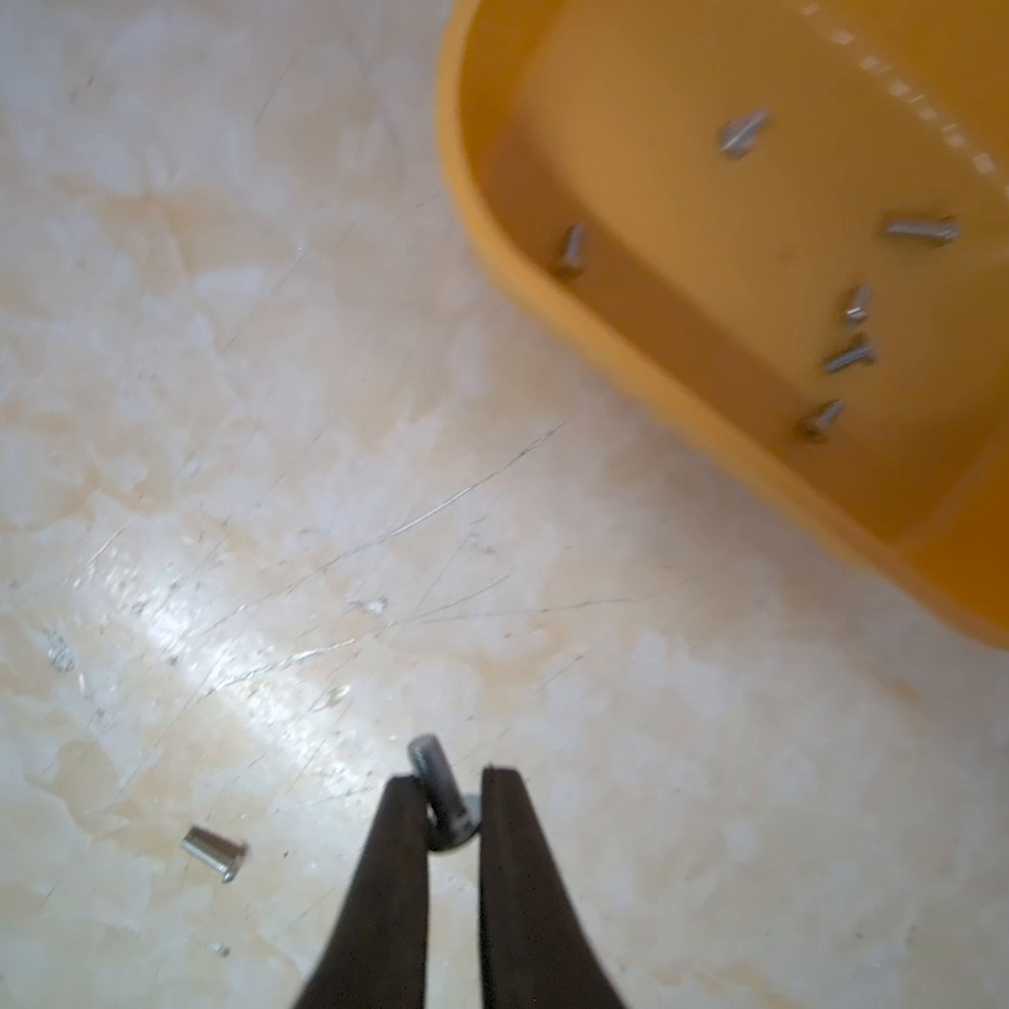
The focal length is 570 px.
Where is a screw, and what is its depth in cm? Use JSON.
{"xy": [209, 849], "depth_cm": 21.6}
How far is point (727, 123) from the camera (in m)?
0.201
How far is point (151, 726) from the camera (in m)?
0.215
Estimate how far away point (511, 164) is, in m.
0.199
